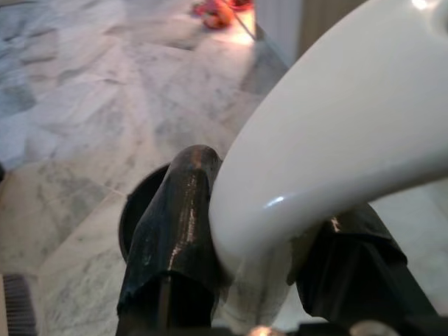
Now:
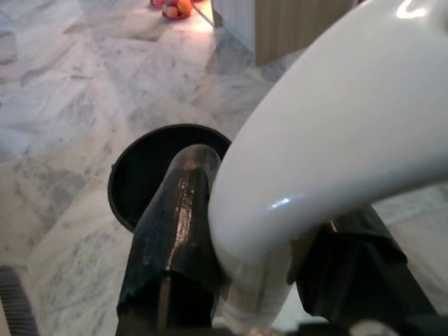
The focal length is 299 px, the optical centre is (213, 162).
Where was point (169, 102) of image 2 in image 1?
[199, 118]
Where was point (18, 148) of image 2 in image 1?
[46, 150]
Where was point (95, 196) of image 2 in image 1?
[112, 211]
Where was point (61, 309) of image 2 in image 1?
[64, 328]
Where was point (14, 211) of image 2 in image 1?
[33, 215]
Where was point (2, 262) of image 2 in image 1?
[15, 269]
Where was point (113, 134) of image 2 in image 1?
[138, 146]
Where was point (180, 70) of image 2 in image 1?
[213, 84]
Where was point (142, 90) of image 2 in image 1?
[173, 102]
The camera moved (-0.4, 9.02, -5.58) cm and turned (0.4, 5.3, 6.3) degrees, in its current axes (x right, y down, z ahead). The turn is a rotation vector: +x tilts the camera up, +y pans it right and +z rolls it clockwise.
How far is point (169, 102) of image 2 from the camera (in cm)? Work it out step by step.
In image 1: (199, 118)
Lens distortion: small
With the camera's turn undone = (199, 118) rotated by (-0.4, -5.3, -6.3) degrees = (166, 123)
Disparity in y = 123 - 102 = 21 px
Pixels from centre = 123 - 162 = -39 px
Depth = (focal length * move down - pixels from centre * move ahead) / disparity = (299 * 9.02 - (-39) * (-5.58)) / 21 = (2696.98 - 217.62) / 21 = 2479.36 / 21 = 118.1 cm
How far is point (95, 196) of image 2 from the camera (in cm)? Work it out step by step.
In image 1: (112, 211)
Lens distortion: small
With the camera's turn undone = (112, 211) rotated by (-0.4, -5.3, -6.3) degrees = (86, 228)
Disparity in y = 228 - 196 = 32 px
Pixels from centre = 228 - 162 = 66 px
Depth = (focal length * move down - pixels from centre * move ahead) / disparity = (299 * 9.02 - 66 * (-5.58)) / 32 = (2696.98 - (-368.28)) / 32 = 3065.26 / 32 = 95.8 cm
